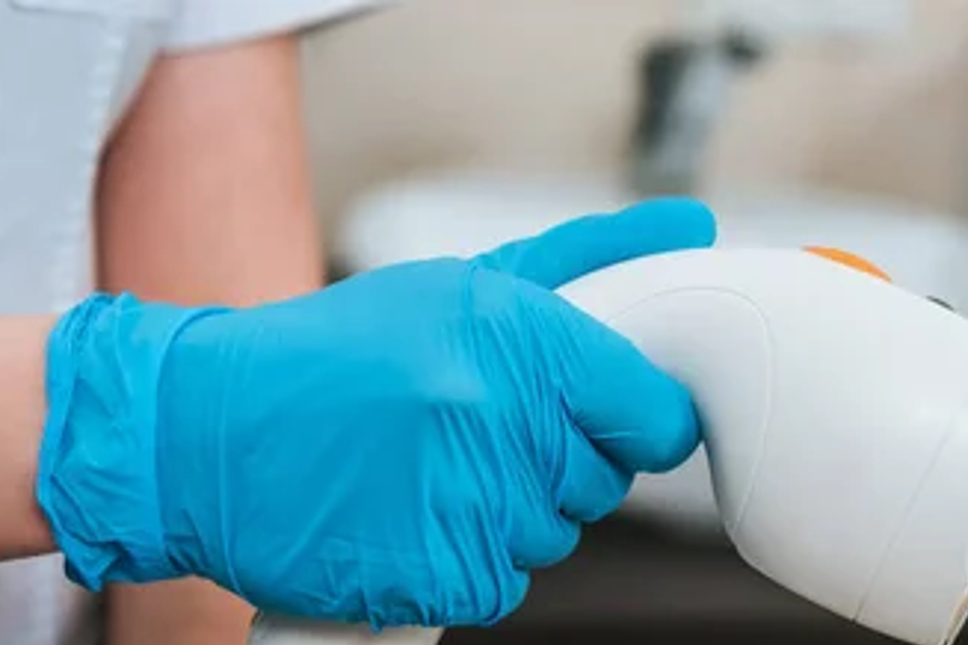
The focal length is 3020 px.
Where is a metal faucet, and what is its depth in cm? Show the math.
Location: (682, 107)
Edge pixels: (643, 193), (717, 34)
Apparent span = sqrt((717 - 643)**2 + (193 - 34)**2) = 175 px
True span ~ 10.6 cm
Distance from the camera = focal length * true span / apparent span = 3020 * 10.6 / 175 = 182.9 cm
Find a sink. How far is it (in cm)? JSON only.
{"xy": [744, 220], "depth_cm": 186.4}
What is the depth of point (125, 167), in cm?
127.9
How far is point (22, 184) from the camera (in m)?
1.21
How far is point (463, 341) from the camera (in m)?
1.01
